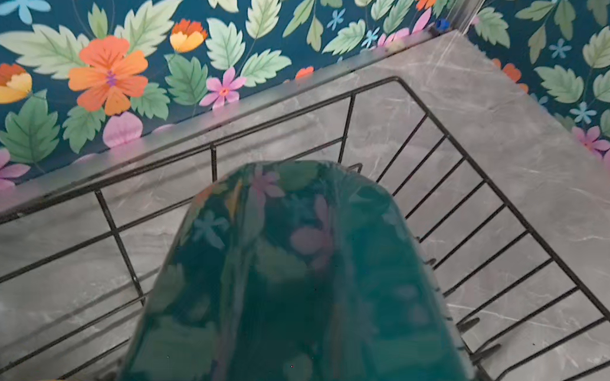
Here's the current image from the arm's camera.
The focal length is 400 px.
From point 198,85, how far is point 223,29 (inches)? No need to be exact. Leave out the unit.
3
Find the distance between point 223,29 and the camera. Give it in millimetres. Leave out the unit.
407
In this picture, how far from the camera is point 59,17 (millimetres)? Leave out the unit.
299
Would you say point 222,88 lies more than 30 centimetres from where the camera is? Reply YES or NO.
YES
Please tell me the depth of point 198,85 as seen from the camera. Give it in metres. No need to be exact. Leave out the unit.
0.44
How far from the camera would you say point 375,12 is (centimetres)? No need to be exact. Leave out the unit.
55
